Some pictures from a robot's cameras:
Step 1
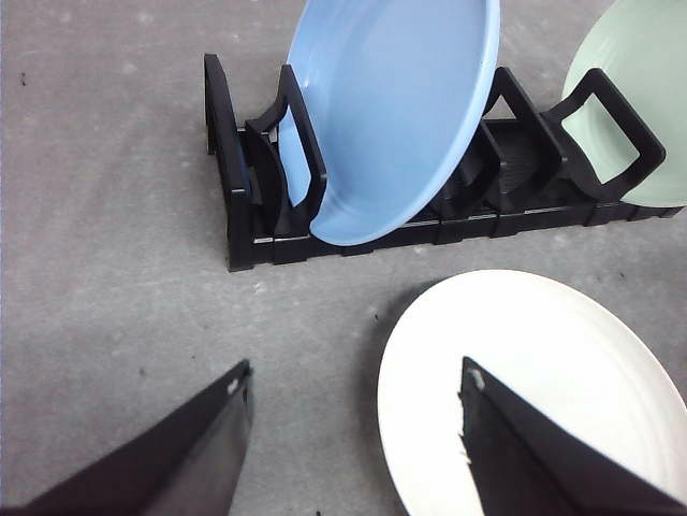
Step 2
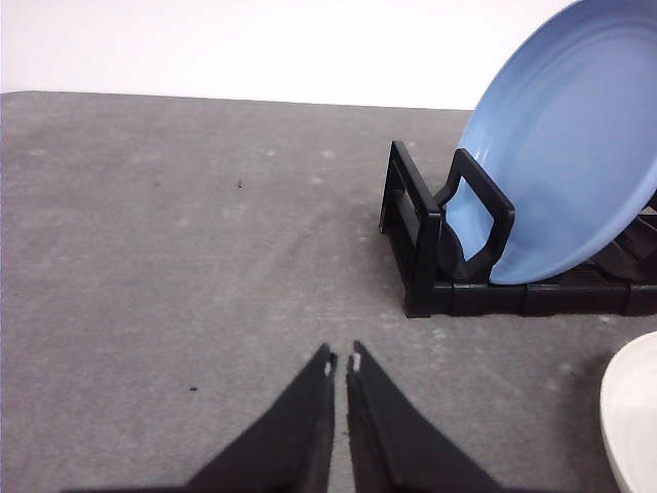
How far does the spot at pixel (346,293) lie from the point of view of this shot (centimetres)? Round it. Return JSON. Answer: {"answer_cm": 33}
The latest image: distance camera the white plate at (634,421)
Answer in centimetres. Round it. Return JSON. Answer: {"answer_cm": 24}
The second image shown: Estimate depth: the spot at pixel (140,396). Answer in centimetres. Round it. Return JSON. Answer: {"answer_cm": 24}
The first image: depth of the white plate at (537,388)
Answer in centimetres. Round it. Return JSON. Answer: {"answer_cm": 33}
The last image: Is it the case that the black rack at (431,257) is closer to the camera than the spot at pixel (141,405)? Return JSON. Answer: {"answer": false}
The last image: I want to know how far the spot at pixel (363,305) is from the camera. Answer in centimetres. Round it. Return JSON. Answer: {"answer_cm": 32}
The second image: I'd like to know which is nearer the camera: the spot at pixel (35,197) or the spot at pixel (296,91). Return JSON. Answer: {"answer": "spot at pixel (35,197)"}
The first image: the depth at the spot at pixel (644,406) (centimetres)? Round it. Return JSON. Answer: {"answer_cm": 33}
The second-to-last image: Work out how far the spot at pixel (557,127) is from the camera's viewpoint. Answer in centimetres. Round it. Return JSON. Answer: {"answer_cm": 45}
